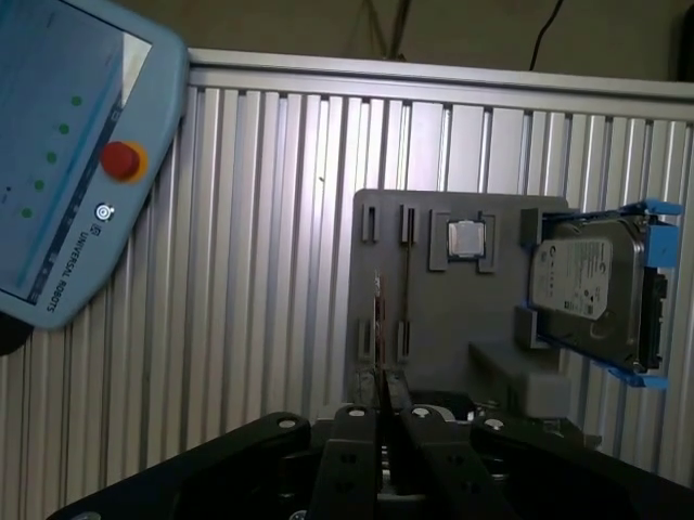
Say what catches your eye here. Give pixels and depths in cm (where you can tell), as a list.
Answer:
- ram (378, 319)
- teach pendant (65, 163): 38.3 cm

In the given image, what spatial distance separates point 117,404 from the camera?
0.423 metres

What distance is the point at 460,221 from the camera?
39.5cm

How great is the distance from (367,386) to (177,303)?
12.54 inches

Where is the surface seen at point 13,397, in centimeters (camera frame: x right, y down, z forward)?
(-33.5, 13.2, 42.5)

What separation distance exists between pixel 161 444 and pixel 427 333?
0.288 metres

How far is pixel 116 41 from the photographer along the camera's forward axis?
0.375 meters

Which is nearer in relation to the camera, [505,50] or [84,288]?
[84,288]

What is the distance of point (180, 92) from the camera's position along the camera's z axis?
15.03 inches

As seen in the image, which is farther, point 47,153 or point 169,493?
point 47,153

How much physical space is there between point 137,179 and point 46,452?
294mm

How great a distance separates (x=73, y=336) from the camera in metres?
0.421

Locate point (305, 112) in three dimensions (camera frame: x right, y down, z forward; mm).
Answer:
(-41, -148, 412)

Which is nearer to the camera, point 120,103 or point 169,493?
point 169,493

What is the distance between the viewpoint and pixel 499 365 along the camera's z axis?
0.334m

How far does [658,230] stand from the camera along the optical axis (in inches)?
10.07

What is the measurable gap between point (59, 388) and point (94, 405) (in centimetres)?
4.0

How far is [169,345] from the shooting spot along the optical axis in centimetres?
42.4
